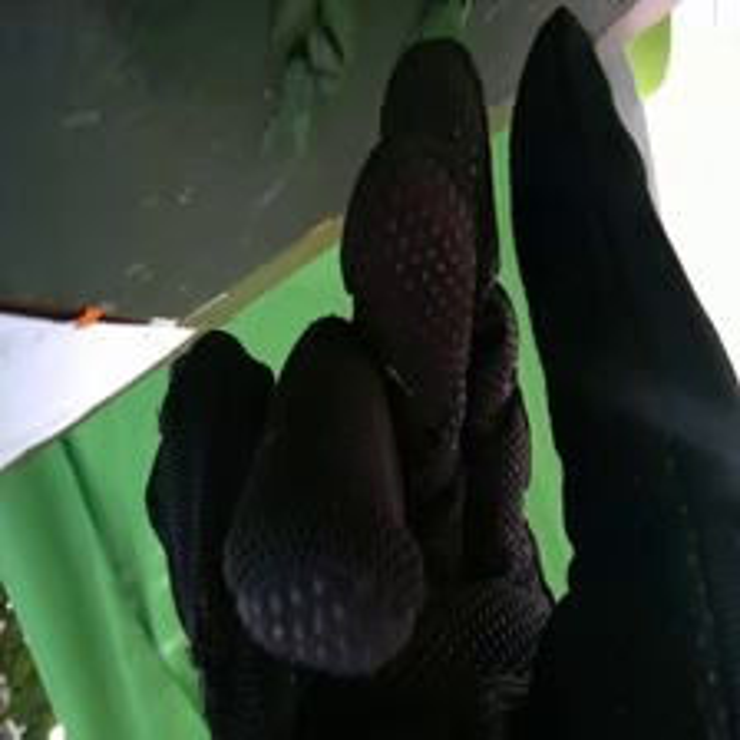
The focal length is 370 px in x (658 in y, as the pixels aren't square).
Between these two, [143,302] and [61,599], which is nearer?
[143,302]

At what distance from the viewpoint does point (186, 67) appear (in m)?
0.091

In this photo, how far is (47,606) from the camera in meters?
1.132

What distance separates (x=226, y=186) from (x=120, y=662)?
142.4 cm

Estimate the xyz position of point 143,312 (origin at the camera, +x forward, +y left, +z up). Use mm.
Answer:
(215, 133, 18)

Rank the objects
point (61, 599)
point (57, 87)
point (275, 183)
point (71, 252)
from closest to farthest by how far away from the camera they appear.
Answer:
point (57, 87)
point (71, 252)
point (275, 183)
point (61, 599)

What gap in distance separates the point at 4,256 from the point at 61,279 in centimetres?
2.7

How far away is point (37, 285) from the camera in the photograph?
0.129m

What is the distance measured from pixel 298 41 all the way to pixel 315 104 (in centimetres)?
3.5

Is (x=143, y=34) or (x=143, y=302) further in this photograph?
(x=143, y=302)

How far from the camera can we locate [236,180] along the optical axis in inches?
6.04

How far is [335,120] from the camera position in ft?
0.549

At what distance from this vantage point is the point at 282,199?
0.207 m

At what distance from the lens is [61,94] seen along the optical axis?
7.7 cm

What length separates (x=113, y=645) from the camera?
1.199 m

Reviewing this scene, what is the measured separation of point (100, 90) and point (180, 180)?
0.157 ft

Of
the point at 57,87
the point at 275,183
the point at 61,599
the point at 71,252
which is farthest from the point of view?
the point at 61,599

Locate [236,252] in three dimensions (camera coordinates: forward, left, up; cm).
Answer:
(23.3, 8.6, 4.0)

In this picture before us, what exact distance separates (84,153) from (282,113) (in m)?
0.061

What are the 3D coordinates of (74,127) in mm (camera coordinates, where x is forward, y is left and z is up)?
(86, 69, 31)

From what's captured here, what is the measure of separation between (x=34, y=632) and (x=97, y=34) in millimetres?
1499

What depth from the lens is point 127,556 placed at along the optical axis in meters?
1.208
